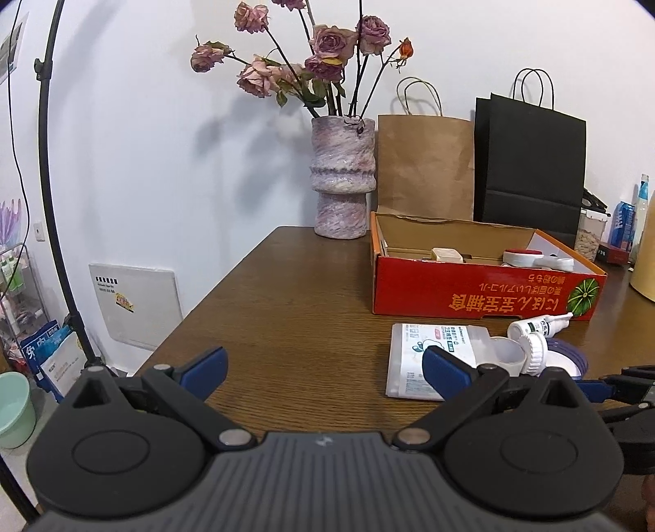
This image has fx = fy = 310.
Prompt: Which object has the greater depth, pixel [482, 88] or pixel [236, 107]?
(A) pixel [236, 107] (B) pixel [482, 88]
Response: A

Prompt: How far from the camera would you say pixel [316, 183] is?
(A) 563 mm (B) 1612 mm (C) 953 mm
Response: A

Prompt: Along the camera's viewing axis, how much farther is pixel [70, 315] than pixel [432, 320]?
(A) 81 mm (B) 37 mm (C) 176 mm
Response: C

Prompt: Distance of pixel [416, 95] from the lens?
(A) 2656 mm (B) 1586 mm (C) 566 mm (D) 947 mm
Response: C

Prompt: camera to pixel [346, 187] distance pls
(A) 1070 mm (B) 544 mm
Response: B

